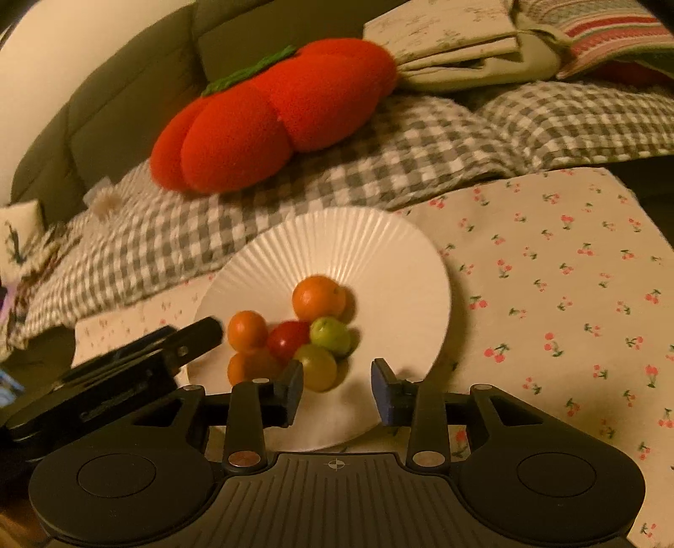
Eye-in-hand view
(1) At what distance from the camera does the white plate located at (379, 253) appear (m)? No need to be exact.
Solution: It's roughly 0.26 m from the lens.
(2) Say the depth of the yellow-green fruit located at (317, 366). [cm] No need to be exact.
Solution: Depth: 20 cm.
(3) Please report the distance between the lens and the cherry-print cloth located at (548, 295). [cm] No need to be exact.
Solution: I'd estimate 21 cm.
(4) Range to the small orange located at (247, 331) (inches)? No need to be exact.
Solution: Looks like 9 in.
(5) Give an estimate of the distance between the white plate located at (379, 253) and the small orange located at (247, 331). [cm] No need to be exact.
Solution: Roughly 12 cm.
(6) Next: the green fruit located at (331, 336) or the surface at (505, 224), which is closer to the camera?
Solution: I'd say the green fruit located at (331, 336).
